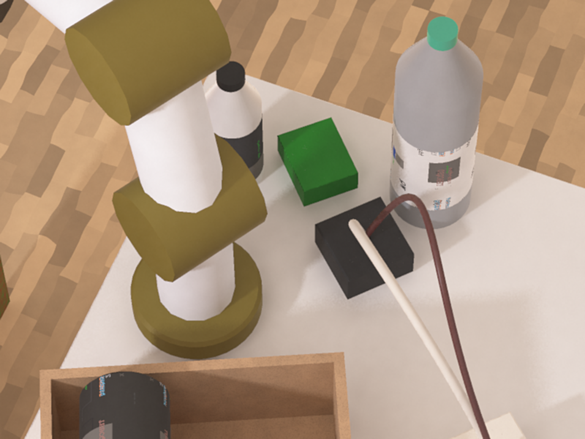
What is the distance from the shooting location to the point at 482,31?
12.530ft

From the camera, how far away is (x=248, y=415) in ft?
8.494

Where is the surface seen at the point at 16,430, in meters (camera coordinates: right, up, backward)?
(-0.379, -0.290, -3.488)

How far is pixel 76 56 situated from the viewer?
2.329 metres

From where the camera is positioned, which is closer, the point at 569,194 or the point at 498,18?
the point at 569,194

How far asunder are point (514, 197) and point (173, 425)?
452 millimetres

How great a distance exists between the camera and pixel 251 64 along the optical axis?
3792mm

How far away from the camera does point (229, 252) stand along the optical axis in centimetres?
254.8

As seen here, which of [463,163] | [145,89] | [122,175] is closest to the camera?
[145,89]

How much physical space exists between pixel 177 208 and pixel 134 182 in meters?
0.060

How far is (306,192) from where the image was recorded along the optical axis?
270.4 cm

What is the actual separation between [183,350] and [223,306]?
0.060 m

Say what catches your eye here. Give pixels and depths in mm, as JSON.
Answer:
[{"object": "block", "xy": [317, 162], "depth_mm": 2719}]

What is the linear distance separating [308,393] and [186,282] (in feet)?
0.545

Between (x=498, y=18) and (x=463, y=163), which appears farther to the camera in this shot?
(x=498, y=18)

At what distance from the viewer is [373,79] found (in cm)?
377.7

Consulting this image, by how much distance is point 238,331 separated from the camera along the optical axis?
102.99 inches

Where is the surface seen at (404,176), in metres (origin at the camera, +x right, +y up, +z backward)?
(0.117, 0.045, -2.644)
